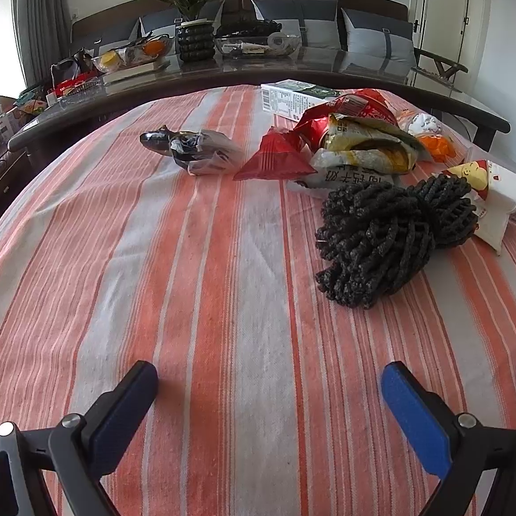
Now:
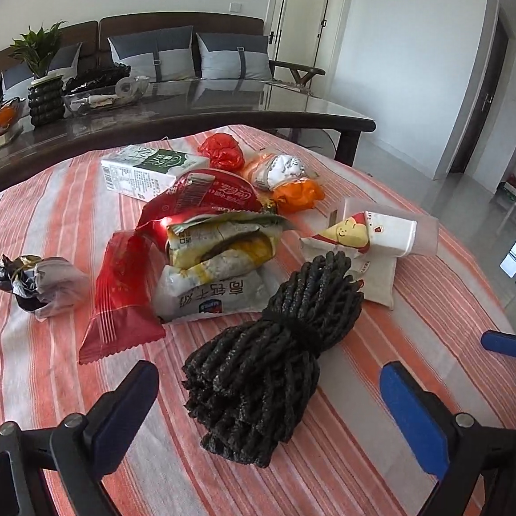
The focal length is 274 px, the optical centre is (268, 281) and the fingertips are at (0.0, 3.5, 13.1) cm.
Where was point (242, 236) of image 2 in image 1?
[386, 143]
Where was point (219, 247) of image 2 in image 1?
[367, 144]
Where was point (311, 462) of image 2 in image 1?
[405, 339]
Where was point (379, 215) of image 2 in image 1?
[498, 166]
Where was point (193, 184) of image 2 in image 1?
[349, 103]
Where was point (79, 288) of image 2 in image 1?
[234, 158]
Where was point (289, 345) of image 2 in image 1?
[415, 211]
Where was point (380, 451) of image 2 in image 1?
[466, 360]
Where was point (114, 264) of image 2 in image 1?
[280, 132]
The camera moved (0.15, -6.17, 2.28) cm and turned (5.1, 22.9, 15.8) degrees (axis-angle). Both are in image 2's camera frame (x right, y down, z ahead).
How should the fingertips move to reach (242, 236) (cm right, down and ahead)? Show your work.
Match in image 1: (386, 143)
Lens distortion: too large to triangulate
Depth by eye ≈ 15.4 cm
Right of the camera = (x − centre x) × depth / focal length = (242 − 268) × 15.4 / 274 = -1.5 cm
Down from the camera = (y − centre y) × depth / focal length = (236 − 281) × 15.4 / 274 = -2.5 cm
From the fingertips = (right, down, depth) − fingertips = (-1.5, -2.5, 15.4) − (0.0, 3.5, 13.1) = (-1.5, -6.0, 2.3) cm
Would closing now pinch that exact spot? no
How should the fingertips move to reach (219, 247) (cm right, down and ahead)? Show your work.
Match in image 1: (367, 144)
Lens distortion: too large to triangulate
Depth by eye ≈ 14.8 cm
Right of the camera = (x − centre x) × depth / focal length = (219 − 268) × 14.8 / 274 = -2.6 cm
Down from the camera = (y − centre y) × depth / focal length = (247 − 281) × 14.8 / 274 = -1.8 cm
From the fingertips = (right, down, depth) − fingertips = (-2.6, -1.8, 14.8) − (0.0, 3.5, 13.1) = (-2.6, -5.3, 1.7) cm
Would closing now pinch that exact spot? no
